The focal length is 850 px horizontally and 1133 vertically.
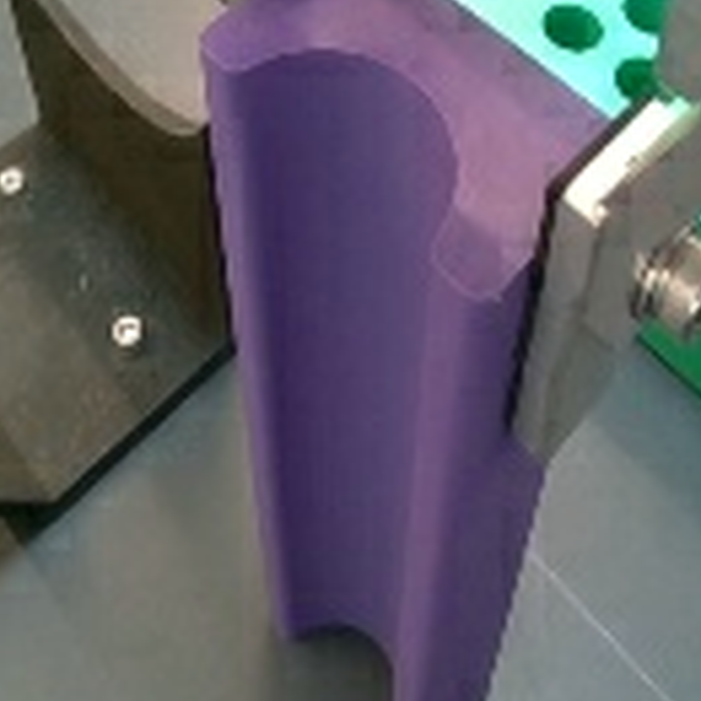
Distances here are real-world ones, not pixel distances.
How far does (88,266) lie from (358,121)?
189 mm

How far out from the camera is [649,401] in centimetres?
28.9

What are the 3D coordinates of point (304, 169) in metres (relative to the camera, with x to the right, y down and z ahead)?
(-0.008, -0.023, 0.149)

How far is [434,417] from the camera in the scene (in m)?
0.131

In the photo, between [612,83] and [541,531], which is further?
[612,83]

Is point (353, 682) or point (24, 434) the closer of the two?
point (353, 682)

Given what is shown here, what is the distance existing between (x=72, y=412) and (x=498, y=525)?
0.163m

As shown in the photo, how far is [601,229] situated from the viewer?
0.104m

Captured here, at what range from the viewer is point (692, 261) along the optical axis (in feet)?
0.339

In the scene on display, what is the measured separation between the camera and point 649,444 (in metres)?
0.280

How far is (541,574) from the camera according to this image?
10.09 inches

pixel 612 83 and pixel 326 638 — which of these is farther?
pixel 612 83

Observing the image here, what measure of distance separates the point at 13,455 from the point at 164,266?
74 millimetres

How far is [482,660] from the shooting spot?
0.210 metres

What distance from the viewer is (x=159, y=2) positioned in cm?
39.4

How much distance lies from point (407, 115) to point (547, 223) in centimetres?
3.1

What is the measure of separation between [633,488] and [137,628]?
159 mm

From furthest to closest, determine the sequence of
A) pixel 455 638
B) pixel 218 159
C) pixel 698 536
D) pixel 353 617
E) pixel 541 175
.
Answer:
pixel 698 536 → pixel 353 617 → pixel 455 638 → pixel 218 159 → pixel 541 175

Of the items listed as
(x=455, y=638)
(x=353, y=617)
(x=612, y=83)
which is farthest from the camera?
(x=612, y=83)

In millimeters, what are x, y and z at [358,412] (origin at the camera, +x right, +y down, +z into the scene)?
(2, 10, 184)

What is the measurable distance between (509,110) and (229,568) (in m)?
0.160

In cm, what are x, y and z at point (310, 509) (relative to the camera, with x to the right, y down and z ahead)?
(-1.0, 3.0, 21.0)

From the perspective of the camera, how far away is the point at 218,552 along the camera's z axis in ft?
0.848
